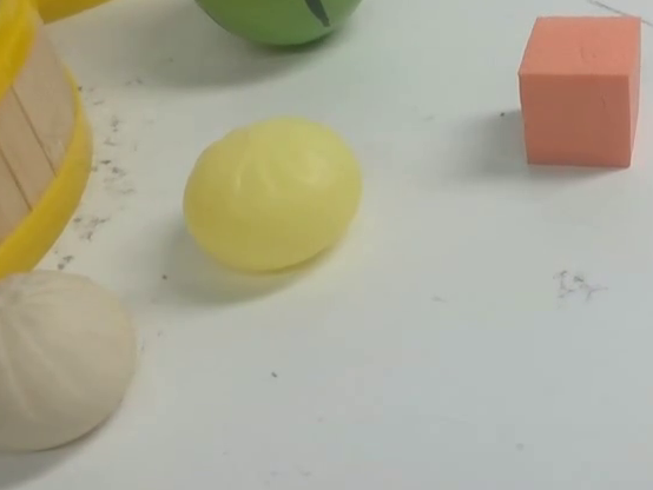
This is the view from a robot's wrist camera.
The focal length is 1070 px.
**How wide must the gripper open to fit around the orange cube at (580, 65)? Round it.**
roughly 4 centimeters

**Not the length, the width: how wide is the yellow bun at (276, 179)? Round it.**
roughly 5 centimeters

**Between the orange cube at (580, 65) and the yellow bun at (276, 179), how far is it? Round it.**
roughly 10 centimeters

